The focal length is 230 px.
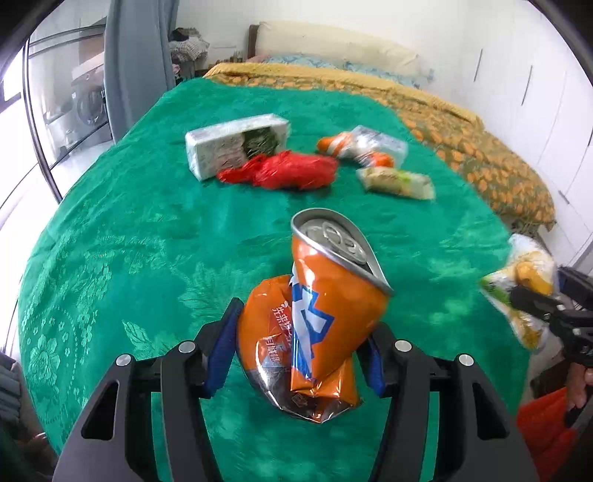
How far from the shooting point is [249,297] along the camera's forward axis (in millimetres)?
104

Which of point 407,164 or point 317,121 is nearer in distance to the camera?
point 407,164

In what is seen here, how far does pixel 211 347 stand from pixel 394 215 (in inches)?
8.21

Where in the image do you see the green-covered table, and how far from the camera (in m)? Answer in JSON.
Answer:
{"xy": [147, 230], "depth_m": 0.173}

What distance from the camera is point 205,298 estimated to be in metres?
0.139

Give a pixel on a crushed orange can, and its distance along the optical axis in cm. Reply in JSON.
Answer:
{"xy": [318, 323], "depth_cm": 7.3}

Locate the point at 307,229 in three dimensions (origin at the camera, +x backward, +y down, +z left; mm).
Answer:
(-90, -7, -5)

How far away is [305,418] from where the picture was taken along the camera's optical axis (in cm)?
7.2

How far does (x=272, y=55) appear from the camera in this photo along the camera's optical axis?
4.920 feet

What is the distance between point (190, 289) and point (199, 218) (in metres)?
0.072

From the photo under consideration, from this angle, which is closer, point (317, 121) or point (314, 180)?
point (314, 180)

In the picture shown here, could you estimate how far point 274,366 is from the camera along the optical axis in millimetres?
82

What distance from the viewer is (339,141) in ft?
0.878

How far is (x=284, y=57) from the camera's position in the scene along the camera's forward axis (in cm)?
144.5

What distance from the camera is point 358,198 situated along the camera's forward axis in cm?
23.1

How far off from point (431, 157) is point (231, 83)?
0.713 meters

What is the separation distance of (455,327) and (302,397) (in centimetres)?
13.6

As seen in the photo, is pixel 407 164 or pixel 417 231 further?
pixel 407 164

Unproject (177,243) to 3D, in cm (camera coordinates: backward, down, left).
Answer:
(-16.7, -0.4, 9.6)
